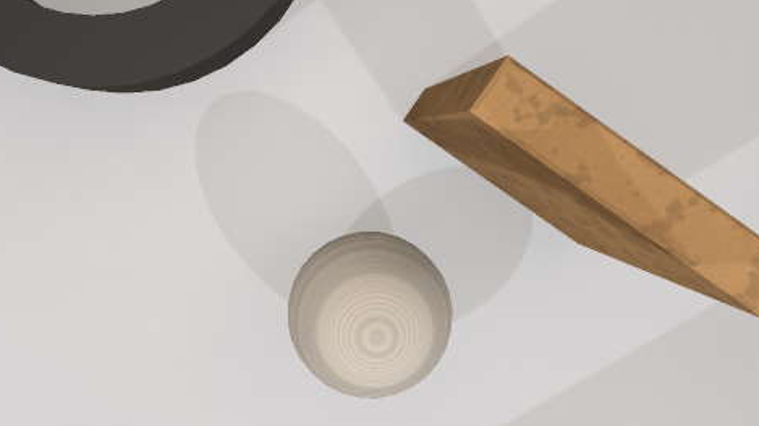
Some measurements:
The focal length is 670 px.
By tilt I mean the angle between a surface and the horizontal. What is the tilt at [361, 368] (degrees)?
24°
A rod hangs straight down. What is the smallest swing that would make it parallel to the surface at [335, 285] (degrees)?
47°
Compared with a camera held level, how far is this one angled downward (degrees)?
81°
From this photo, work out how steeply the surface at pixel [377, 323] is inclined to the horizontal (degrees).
9°
